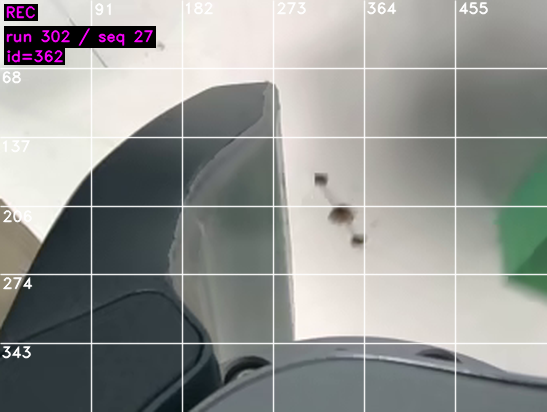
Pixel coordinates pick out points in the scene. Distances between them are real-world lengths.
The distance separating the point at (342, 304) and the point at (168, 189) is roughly nine inches.
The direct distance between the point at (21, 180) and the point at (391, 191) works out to seven inches.
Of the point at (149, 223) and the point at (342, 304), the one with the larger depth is the point at (342, 304).
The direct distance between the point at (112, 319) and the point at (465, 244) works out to nine inches.
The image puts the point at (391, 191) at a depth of eleven inches.
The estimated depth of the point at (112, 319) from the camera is three inches.
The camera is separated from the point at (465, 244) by eleven inches.
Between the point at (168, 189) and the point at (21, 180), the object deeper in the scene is the point at (21, 180).
